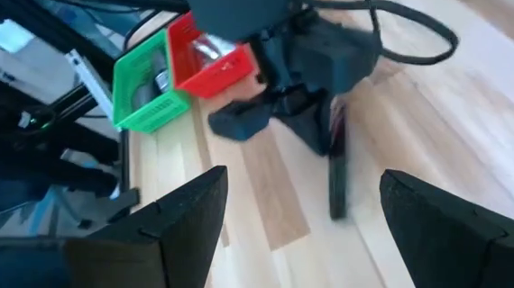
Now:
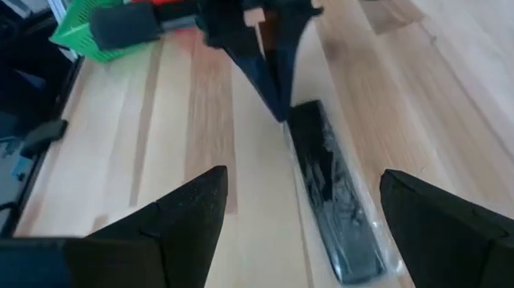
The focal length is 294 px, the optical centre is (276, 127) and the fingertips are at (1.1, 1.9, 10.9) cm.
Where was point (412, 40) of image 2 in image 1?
[401, 86]
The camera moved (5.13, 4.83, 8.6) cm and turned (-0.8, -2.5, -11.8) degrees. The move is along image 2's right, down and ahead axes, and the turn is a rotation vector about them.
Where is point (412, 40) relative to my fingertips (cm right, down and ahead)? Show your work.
Same point in image 1: (401, 86)
Lens distortion: small
Without the rotation = (401, 86) rotated by (0.8, 2.5, 11.8) degrees = (423, 109)
Shift in y = 109 - 40 = 69 px
Pixels from centre = 109 - 127 = -18 px
Depth = (focal length × move down - pixels from centre × move ahead) / shift = (294 × 4.83 - (-18) × 8.6) / 69 = (1420.02 - (-154.8)) / 69 = 1574.82 / 69 = 22.8 cm
Right of the camera ≈ 10.7 cm
Down from the camera ≈ -6.9 cm
From the fingertips = (right, down, depth) - fingertips = (10.7, -6.9, 22.8) - (1.1, 1.9, 10.9) = (9.6, -8.8, 11.9) cm
Between the fingers? no
